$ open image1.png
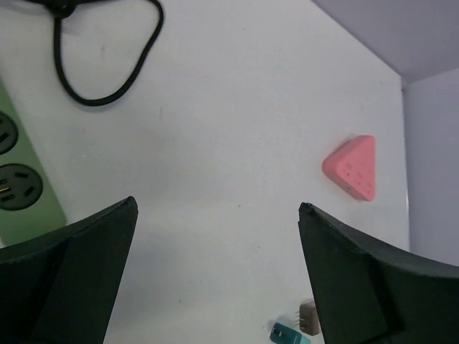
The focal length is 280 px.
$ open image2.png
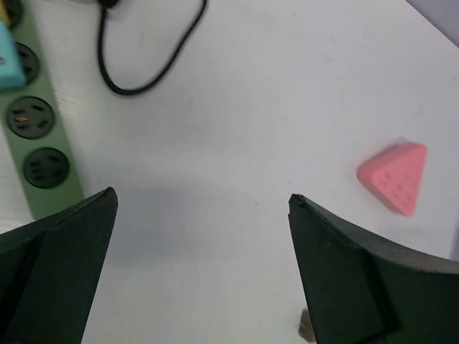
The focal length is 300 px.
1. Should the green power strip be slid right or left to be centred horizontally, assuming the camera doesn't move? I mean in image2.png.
Right.
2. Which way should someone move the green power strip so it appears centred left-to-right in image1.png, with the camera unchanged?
Right.
